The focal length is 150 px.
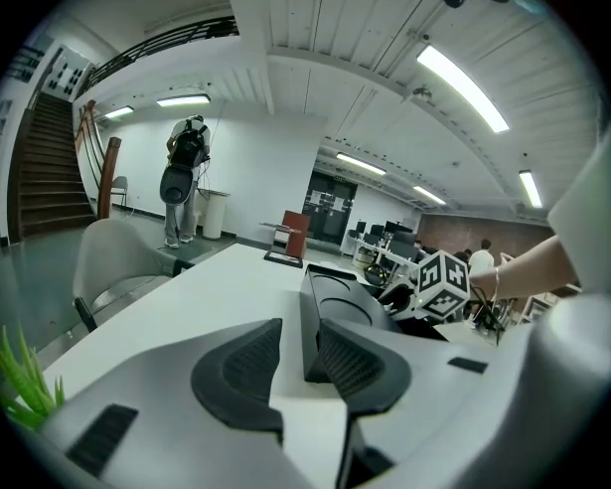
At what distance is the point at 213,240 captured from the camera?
2260 mm

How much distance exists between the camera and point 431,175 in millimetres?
2967

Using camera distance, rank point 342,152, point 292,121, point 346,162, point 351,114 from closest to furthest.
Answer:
1. point 351,114
2. point 292,121
3. point 342,152
4. point 346,162

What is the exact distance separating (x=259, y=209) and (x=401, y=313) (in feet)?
9.16

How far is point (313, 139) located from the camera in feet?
8.39

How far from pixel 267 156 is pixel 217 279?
2.84 m

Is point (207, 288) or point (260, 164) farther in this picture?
point (260, 164)

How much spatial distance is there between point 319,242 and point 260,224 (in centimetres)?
264.3

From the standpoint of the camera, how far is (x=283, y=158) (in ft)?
8.44

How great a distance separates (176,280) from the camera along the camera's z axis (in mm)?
258

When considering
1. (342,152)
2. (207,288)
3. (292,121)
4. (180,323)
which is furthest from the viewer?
(342,152)

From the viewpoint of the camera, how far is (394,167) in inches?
132.48

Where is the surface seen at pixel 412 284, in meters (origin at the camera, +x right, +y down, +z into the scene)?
(0.222, 0.083, 0.267)

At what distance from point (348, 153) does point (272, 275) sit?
377.5 cm

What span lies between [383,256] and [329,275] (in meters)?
3.43

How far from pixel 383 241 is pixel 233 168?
3.53 m

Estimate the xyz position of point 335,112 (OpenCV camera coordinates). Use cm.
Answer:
(54.9, -238.9, 219.0)

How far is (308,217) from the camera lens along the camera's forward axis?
261.6 centimetres

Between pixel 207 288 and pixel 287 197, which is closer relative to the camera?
pixel 207 288

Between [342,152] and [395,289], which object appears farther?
[342,152]

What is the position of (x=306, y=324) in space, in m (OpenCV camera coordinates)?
(0.002, 0.131, 0.228)

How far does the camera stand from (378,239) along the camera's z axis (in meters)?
3.39

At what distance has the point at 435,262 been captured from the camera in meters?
0.20
